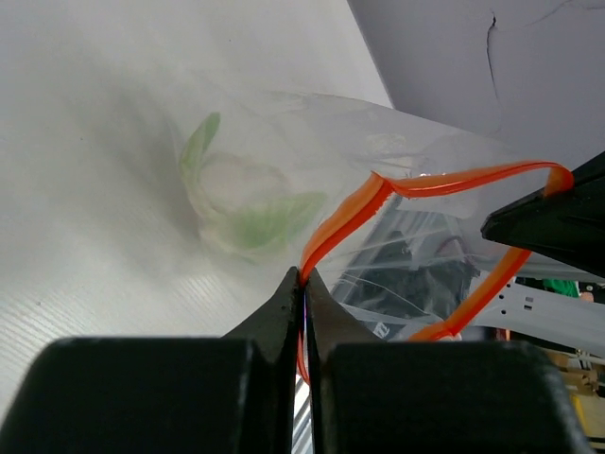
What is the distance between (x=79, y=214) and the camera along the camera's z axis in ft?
0.976

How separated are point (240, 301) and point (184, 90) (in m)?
0.224

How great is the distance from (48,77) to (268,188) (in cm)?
21.8

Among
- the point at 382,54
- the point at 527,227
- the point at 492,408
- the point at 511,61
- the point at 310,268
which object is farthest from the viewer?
the point at 382,54

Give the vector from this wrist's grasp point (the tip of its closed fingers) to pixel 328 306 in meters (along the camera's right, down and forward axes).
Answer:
(0.008, 0.004, -0.049)

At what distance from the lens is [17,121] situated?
0.270m

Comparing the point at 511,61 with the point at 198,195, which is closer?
the point at 198,195

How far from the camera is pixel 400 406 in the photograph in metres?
0.030

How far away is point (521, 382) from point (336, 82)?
1.778ft

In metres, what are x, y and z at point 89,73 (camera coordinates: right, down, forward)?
(-0.178, -0.125, 0.304)

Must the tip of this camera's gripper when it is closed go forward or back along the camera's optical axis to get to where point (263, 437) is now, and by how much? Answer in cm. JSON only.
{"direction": "back", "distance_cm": 10.0}

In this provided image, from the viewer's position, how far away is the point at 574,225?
0.174 metres

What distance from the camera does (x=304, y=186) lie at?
16.80 inches

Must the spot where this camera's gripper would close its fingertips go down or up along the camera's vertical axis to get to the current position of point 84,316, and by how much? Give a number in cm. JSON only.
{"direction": "down", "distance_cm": 5.7}

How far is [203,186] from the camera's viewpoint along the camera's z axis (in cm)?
37.9

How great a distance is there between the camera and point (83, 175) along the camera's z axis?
30.0 cm

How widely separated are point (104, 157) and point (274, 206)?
174mm

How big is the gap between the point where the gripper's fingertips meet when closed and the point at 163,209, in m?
0.239

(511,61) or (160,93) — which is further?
(511,61)

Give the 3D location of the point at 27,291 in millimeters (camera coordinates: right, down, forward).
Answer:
(-206, 50, 272)

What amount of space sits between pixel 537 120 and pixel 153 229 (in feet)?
1.917

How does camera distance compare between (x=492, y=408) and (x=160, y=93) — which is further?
(x=160, y=93)

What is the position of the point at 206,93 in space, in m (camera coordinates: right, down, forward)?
(-0.102, -0.136, 0.381)

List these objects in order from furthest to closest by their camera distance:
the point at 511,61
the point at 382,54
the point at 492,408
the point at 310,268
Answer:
1. the point at 382,54
2. the point at 511,61
3. the point at 310,268
4. the point at 492,408

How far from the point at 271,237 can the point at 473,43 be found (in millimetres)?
429

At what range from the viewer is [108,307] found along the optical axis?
310mm

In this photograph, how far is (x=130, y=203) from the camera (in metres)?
0.326
